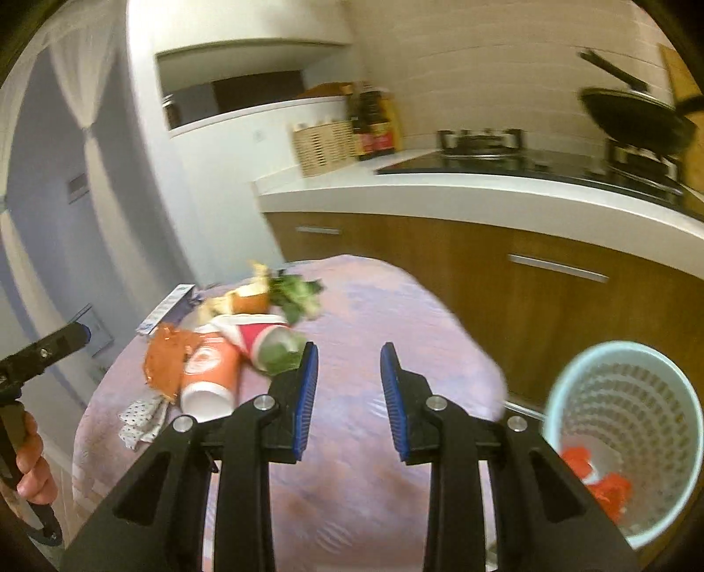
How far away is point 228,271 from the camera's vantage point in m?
0.667

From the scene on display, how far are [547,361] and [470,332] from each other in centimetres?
15.6

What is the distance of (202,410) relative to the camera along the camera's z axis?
0.209 m

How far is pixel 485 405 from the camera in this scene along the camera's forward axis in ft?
0.605

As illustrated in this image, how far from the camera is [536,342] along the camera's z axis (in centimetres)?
35.8

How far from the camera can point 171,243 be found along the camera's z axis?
0.719 metres

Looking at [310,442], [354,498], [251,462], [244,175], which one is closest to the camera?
[251,462]

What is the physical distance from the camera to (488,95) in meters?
0.605

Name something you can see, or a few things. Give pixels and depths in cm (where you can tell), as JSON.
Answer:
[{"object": "dotted napkin", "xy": [141, 418], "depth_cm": 20.4}, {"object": "orange cup", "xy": [211, 374], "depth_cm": 21.8}, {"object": "bin", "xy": [625, 440]}, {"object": "table", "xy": [374, 484], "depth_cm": 15.2}]

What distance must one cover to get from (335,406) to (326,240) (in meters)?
0.432

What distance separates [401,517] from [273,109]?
872 mm

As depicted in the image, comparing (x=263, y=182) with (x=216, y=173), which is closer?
(x=216, y=173)

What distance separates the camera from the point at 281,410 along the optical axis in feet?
0.257

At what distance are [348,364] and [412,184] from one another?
0.872 feet

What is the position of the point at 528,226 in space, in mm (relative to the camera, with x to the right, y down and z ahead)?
(218, -75, 275)

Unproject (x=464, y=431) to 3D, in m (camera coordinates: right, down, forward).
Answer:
(0.032, 0.041, 0.064)

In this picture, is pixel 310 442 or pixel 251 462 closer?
pixel 251 462

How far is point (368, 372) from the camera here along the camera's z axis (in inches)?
9.54
